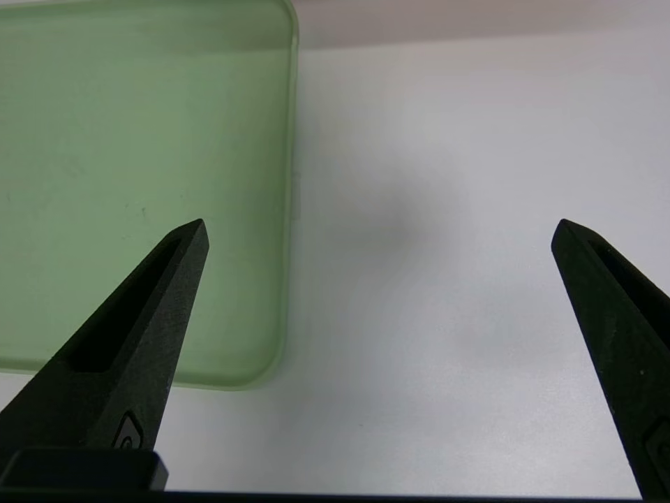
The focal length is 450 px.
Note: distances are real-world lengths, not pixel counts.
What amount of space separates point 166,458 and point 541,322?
254mm

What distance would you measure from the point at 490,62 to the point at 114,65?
0.266 metres

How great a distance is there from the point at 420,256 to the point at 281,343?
104mm

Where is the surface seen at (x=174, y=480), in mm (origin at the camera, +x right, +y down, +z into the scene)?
(-105, 150, 295)

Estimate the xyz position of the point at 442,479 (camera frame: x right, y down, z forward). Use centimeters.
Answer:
(6.4, 13.5, 26.6)

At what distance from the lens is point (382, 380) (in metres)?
0.278

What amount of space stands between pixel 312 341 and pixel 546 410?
0.144 metres

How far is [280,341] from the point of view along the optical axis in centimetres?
29.1

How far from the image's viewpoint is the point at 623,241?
0.857ft

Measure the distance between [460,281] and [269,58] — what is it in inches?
7.77

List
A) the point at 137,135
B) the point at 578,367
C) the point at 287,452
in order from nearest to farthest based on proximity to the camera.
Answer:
the point at 578,367
the point at 287,452
the point at 137,135

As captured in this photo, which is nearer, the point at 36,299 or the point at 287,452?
the point at 287,452

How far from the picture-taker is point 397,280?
0.927 feet

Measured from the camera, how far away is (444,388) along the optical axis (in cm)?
27.1

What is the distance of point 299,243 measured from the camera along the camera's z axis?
0.971 feet

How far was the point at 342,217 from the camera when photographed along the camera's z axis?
29.3cm

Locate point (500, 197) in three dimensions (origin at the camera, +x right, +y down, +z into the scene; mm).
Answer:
(102, -33, 276)

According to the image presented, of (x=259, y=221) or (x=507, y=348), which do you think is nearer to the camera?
(x=507, y=348)

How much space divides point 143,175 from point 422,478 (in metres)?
0.271

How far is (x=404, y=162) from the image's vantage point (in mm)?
289

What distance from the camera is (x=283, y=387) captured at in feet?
0.947

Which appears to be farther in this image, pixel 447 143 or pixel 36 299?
pixel 36 299

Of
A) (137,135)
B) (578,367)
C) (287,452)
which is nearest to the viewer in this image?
(578,367)
